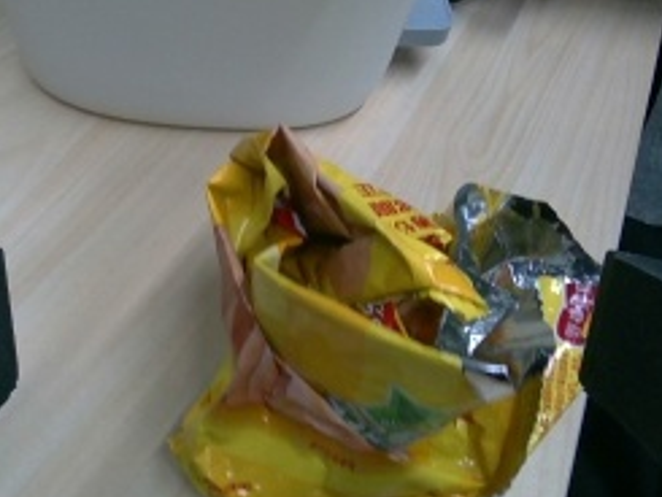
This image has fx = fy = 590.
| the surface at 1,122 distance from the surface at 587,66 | 312 mm |
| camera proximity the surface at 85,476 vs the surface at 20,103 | the surface at 85,476 |
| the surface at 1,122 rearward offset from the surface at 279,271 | 89 mm |
